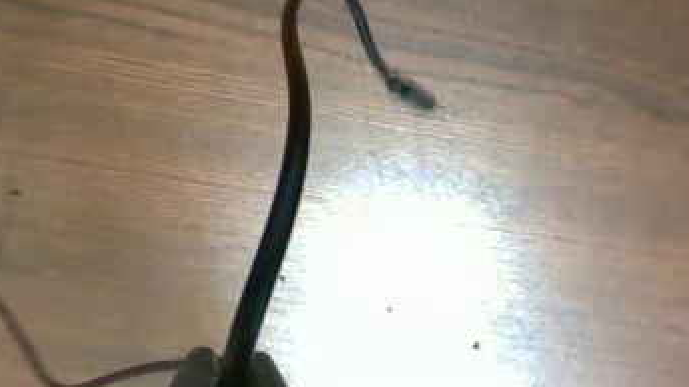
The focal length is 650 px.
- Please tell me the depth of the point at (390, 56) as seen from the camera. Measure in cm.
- It's 28.9 cm away.
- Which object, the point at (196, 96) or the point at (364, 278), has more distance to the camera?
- The point at (364, 278) is further.
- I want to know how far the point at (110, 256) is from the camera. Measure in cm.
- Maybe 31.0 cm.
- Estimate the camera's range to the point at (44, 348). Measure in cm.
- It's about 33.0 cm away.
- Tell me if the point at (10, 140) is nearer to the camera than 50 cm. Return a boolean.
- true
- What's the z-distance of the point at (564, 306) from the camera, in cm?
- 38.6 cm, roughly.
